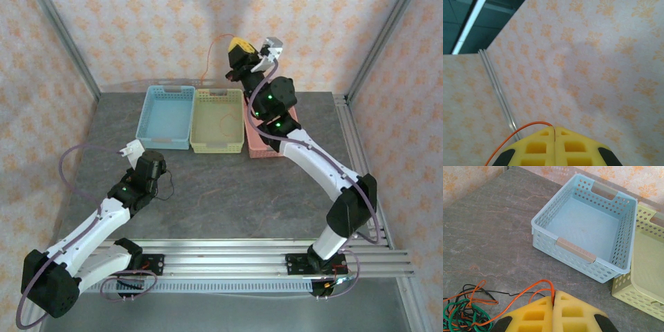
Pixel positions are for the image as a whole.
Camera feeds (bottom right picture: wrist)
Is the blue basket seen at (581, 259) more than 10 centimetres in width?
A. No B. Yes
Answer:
B.
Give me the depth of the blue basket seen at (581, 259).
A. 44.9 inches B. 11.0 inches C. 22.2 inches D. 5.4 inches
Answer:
B.
